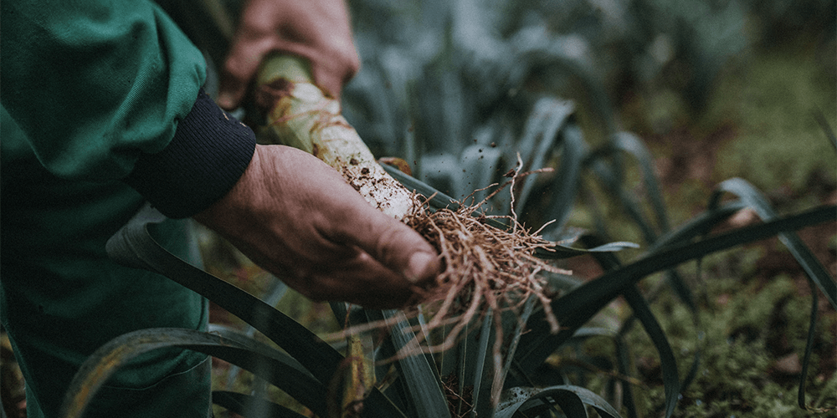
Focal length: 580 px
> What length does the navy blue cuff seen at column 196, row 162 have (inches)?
I make the navy blue cuff seen at column 196, row 162 about 3.2 inches.
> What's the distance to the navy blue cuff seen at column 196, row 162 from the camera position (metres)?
Close to 0.389 metres.
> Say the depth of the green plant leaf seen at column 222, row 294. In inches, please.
I'd estimate 16.7 inches.
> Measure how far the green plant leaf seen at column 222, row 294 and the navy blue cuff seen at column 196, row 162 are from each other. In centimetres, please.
My estimate is 10.0 centimetres.
